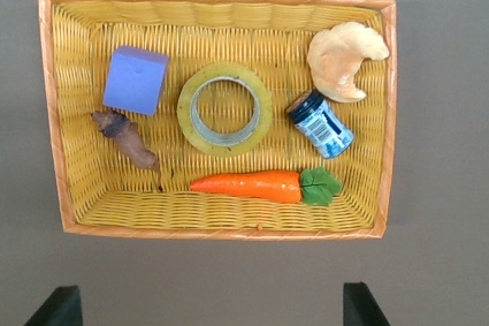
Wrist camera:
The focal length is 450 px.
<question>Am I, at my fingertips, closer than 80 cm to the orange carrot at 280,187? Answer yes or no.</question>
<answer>yes</answer>
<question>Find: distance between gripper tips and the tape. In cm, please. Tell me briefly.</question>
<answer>About 37.5 cm from the tape.</answer>
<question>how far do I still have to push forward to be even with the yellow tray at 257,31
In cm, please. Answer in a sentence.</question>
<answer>The yellow tray is 40.5 cm ahead.</answer>
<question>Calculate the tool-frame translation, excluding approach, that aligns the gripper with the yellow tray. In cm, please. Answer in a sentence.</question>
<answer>Go 3.2 cm right and 13.3 cm up.</answer>
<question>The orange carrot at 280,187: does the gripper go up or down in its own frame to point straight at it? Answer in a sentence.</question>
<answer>Move the gripper down.</answer>
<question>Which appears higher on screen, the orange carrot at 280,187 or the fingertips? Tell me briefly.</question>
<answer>In the image, the orange carrot at 280,187 appears higher than the fingertips.</answer>
